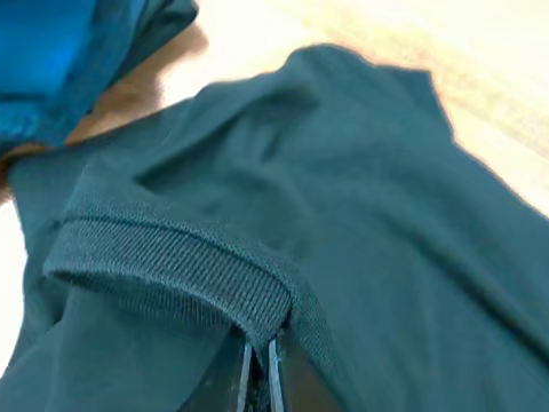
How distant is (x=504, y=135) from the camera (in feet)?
1.158

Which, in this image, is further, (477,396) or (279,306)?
(477,396)

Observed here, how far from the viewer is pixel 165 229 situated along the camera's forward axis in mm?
90

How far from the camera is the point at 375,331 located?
0.785ft

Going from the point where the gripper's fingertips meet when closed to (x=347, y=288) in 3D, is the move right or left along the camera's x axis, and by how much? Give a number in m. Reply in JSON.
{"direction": "right", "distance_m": 0.051}

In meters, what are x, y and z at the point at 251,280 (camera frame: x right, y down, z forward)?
(-0.006, 0.018, 0.089)

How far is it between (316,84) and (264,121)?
56mm

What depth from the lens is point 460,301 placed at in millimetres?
265

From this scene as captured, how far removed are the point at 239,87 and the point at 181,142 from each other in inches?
2.22

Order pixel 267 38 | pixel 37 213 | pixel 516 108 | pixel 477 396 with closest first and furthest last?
pixel 37 213 → pixel 477 396 → pixel 267 38 → pixel 516 108

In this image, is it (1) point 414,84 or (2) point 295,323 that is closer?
(2) point 295,323

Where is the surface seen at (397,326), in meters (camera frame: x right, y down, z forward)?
(0.081, 0.080, 0.246)

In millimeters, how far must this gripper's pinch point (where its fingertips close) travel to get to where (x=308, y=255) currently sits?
151

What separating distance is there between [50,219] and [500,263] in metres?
0.302

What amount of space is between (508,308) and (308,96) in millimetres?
208

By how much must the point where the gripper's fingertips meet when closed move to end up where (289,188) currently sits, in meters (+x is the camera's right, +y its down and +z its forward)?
(0.014, -0.046, 0.156)

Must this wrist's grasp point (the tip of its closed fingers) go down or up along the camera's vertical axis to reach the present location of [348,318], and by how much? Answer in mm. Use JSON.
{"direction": "down", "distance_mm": 37}

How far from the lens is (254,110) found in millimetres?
255

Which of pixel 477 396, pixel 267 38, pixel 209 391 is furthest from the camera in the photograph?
pixel 267 38

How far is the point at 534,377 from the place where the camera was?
10.15 inches

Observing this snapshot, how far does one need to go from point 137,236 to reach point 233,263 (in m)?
0.025

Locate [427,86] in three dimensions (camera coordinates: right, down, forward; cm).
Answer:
(12.7, -9.9, 31.1)

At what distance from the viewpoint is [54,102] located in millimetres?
207

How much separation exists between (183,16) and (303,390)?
0.923 ft

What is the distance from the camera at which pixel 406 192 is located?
280mm

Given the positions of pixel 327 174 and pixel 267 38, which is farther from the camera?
pixel 267 38

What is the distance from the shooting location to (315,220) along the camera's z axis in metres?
0.254
